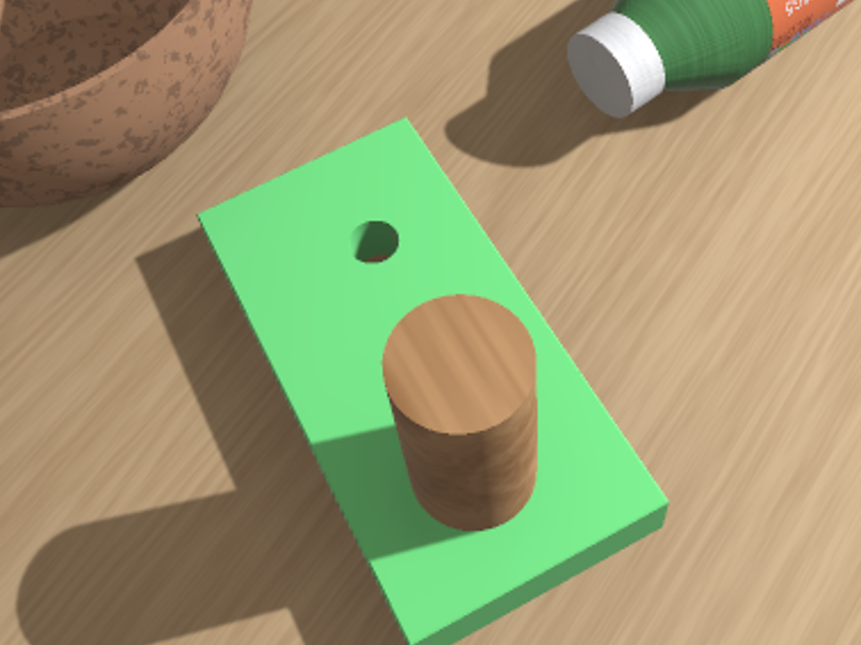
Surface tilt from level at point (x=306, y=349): 0°
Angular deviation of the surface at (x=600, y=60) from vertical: 1°
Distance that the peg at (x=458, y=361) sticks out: 6.1 cm
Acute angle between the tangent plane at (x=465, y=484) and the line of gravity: 0°
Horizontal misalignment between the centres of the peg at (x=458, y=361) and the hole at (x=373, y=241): 7.6 cm
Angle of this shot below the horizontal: 61°
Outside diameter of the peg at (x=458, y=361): 3.3 cm
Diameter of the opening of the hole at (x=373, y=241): 1.5 cm
